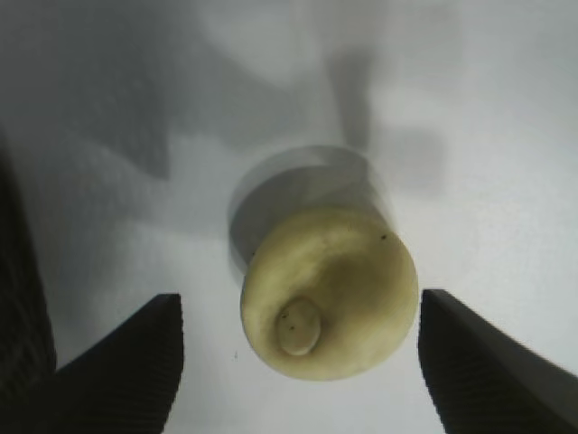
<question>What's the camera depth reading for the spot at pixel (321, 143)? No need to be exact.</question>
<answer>17 centimeters</answer>
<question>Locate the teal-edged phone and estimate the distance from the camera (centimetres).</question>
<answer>I don't see the teal-edged phone anywhere in the frame.</answer>
